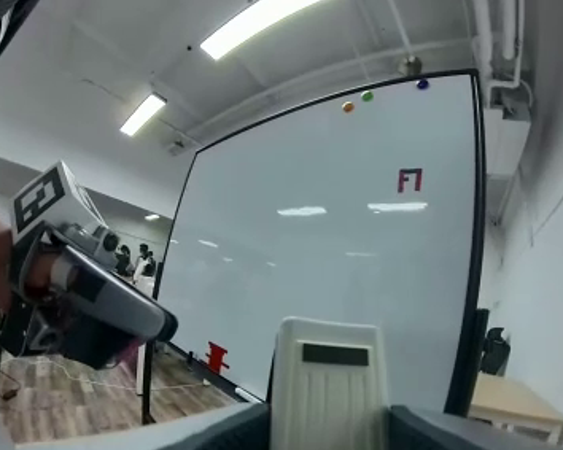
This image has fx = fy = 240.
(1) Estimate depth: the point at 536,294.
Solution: about 1470 mm
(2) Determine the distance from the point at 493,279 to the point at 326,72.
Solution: about 3619 mm
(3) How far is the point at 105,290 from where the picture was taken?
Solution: about 156 mm
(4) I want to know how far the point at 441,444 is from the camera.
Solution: about 38 mm
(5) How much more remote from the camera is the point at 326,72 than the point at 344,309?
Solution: about 2221 mm
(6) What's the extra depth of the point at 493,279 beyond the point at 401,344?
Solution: about 2344 mm
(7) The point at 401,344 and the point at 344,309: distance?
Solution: about 137 mm
